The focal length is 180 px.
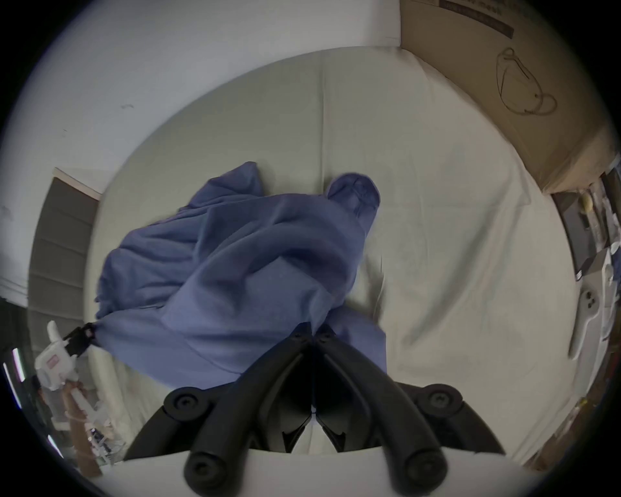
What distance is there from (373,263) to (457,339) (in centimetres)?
10.9

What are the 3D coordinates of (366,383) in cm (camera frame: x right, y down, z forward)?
(2.1, 4.9, 5.3)

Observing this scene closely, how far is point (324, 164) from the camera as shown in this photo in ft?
0.622

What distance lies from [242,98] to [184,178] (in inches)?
8.45

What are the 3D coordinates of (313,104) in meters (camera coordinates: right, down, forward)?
(0.005, -0.222, 0.227)

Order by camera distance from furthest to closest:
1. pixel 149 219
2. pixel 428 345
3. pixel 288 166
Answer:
pixel 149 219 > pixel 288 166 > pixel 428 345

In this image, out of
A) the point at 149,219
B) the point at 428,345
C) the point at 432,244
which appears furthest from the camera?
the point at 149,219

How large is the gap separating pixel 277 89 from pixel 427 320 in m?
0.429

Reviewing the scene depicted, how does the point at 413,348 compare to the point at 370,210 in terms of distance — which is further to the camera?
the point at 370,210

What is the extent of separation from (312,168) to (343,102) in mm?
142

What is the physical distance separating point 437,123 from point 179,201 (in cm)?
40.0

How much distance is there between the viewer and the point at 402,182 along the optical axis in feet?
0.542

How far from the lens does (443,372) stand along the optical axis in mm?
111

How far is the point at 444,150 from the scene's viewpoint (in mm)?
165

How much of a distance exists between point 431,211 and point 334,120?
170 millimetres

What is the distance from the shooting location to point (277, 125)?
22.8 centimetres

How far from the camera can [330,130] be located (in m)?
0.203

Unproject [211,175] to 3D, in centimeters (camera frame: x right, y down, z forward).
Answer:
(-14.4, -10.7, 23.0)

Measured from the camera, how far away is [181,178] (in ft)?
0.826

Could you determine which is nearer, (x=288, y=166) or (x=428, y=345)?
(x=428, y=345)

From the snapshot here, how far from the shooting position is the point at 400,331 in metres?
0.133

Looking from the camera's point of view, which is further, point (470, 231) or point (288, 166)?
point (288, 166)

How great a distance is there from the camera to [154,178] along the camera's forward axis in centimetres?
28.9
